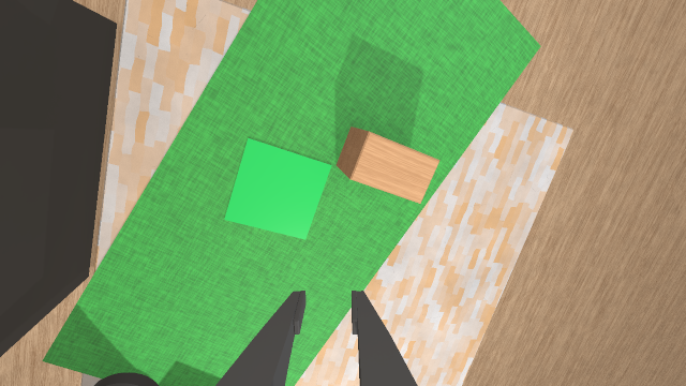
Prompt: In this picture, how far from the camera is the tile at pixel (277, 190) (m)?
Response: About 0.380 metres

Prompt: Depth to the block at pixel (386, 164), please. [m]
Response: About 0.317 metres

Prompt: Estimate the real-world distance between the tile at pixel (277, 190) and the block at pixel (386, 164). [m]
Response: About 0.145 metres

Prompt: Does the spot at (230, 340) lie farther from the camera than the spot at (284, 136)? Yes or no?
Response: Yes

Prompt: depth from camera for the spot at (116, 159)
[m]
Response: About 0.337 metres

